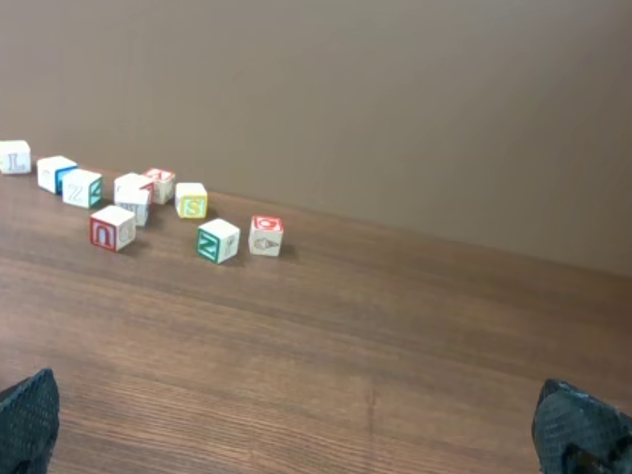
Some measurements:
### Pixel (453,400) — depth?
In this image, the depth of pixel (453,400) is roughly 37.5 cm.

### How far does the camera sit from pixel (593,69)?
Pixel (593,69) has a depth from the camera of 54.3 cm.

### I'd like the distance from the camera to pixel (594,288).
In camera coordinates, pixel (594,288) has a depth of 59.8 cm.

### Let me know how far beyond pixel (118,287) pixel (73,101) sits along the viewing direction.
Pixel (73,101) is farther from the camera than pixel (118,287) by 17.2 cm.

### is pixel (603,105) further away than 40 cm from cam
Yes

